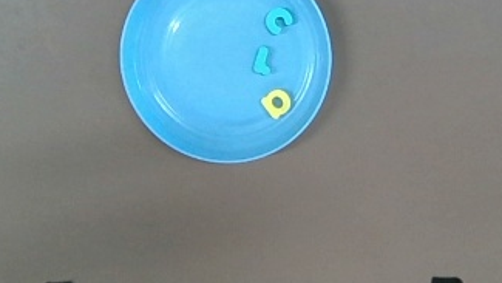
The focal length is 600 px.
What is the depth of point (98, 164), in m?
0.595
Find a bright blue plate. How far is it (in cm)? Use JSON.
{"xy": [195, 33], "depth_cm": 56.9}
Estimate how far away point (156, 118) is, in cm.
57.1
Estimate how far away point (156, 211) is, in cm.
59.9
